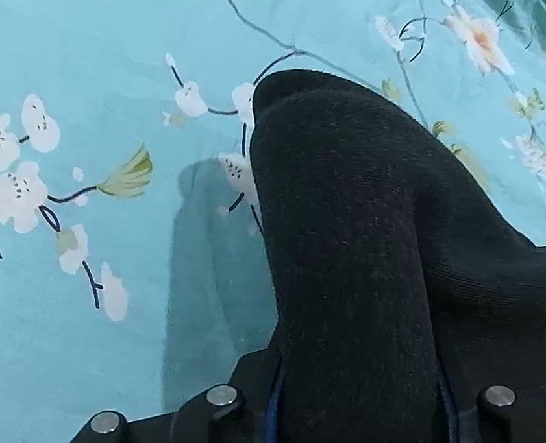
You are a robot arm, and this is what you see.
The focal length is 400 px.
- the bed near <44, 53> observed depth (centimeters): 16
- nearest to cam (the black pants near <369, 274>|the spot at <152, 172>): black pants near <369, 274>
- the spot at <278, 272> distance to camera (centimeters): 10
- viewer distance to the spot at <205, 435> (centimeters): 7
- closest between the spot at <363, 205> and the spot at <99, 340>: spot at <363, 205>
